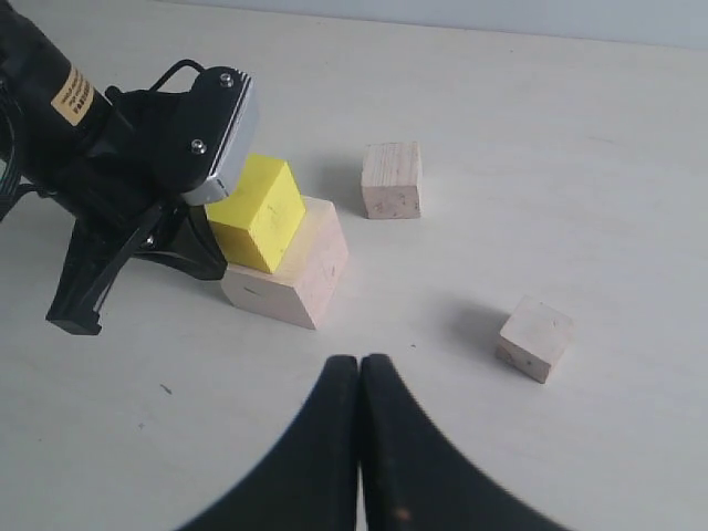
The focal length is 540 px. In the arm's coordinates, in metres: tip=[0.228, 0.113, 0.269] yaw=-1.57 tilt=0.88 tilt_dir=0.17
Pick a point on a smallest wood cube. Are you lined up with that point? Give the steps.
Smallest wood cube: at (392, 165)
Going straight down, the gripper lands at: (427, 499)
Error right in the image ≈ -0.014 m
Error up in the image ≈ 0.262 m
Image right, in the arm's axes = (cos(yaw), sin(yaw)) = (cos(-1.57), sin(-1.57)) = (0.001, -1.000)
Image up, in the arm's axes = (-sin(yaw), cos(yaw)) = (1.000, 0.001)
Move = error right * image right + error up * image up = -0.014 * (0.001, -1.000) + 0.262 * (1.000, 0.001) = (0.262, 0.014) m
New position = tip + move = (0.228, 0.113) + (0.262, 0.014) = (0.490, 0.127) m
Length of the move = sqrt(0.262^2 + 0.014^2) = 0.262 m
Lined up (within 0.02 m)? 0.262 >= 0.02, so no
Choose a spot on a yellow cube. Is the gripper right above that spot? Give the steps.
Yellow cube: at (257, 220)
Going straight down, the gripper lands at: (427, 499)
Error right in the image ≈ -0.096 m
Error up in the image ≈ 0.157 m
Image right, in the arm's axes = (cos(yaw), sin(yaw)) = (cos(-1.57), sin(-1.57)) = (0.001, -1.000)
Image up, in the arm's axes = (-sin(yaw), cos(yaw)) = (1.000, 0.001)
Move = error right * image right + error up * image up = -0.096 * (0.001, -1.000) + 0.157 * (1.000, 0.001) = (0.157, 0.096) m
New position = tip + move = (0.228, 0.113) + (0.157, 0.096) = (0.385, 0.209) m
Length of the move = sqrt(0.157^2 + 0.096^2) = 0.184 m
Lined up (within 0.02 m)? 0.184 >= 0.02, so no
